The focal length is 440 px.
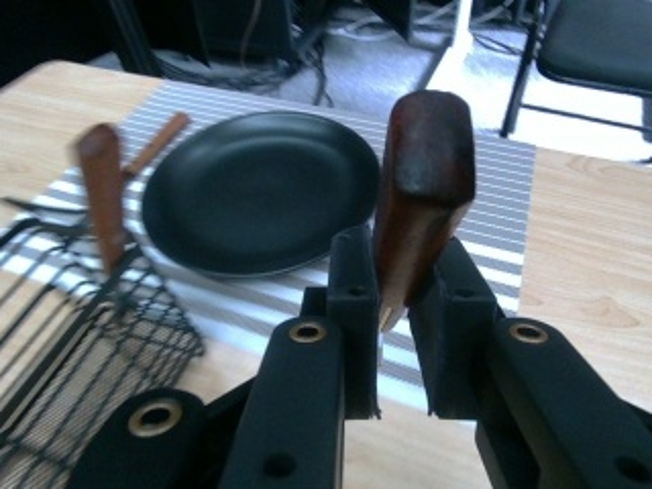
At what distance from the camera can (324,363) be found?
64 millimetres

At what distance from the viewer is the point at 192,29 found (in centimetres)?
141.7

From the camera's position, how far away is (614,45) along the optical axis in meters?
0.94

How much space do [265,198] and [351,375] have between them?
0.34 meters

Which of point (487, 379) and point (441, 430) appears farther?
point (441, 430)

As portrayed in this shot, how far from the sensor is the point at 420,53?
1.75 m

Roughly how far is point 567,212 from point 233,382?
1.021 feet

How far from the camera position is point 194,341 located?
31.6 centimetres

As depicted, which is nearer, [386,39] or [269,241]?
[269,241]

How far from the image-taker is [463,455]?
264 millimetres

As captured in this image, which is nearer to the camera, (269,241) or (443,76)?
(269,241)

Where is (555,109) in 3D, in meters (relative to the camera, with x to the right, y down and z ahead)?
(0.767, -0.453, 1.437)

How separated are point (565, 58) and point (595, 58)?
0.06 m

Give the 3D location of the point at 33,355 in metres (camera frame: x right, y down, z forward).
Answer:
(-0.215, 0.082, 0.335)

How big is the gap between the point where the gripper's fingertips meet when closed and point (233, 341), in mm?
240

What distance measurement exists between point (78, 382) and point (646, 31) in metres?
1.26

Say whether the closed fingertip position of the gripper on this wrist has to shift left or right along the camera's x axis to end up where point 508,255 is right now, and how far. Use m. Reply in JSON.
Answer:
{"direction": "right", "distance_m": 0.135}

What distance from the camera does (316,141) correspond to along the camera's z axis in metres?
0.44

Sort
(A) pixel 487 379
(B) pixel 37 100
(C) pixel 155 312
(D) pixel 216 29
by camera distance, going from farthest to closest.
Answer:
1. (D) pixel 216 29
2. (B) pixel 37 100
3. (C) pixel 155 312
4. (A) pixel 487 379

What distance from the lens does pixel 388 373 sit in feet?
0.99

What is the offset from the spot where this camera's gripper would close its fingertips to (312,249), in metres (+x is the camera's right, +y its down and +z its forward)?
(-0.024, -0.002, 0.239)

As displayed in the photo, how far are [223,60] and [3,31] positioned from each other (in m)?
0.62

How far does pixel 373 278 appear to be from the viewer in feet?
0.27

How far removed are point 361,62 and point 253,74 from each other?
435 millimetres

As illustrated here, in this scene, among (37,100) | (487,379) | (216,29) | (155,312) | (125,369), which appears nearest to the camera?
(487,379)

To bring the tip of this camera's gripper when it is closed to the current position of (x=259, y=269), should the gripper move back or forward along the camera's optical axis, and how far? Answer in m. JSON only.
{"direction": "forward", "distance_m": 0.223}

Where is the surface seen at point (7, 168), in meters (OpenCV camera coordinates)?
(-0.340, -0.082, 0.487)
